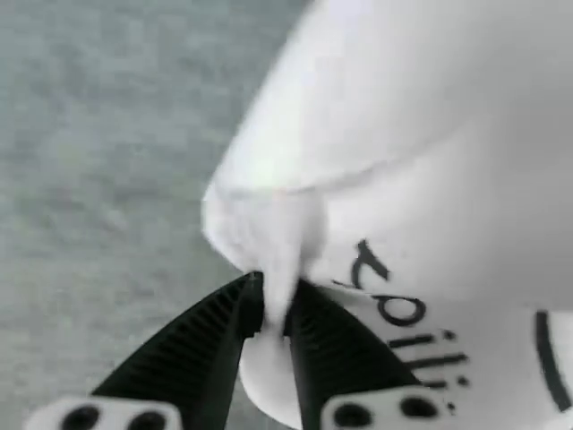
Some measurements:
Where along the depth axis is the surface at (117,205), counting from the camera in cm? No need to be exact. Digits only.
12

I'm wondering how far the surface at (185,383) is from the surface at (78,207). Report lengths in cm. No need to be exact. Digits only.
7

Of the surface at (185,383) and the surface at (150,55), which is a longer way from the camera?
surface at (150,55)

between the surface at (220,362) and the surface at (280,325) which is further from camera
surface at (280,325)

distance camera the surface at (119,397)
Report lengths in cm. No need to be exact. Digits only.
8

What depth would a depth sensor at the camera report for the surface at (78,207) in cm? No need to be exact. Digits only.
12

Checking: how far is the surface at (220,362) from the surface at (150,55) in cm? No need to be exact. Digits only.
8

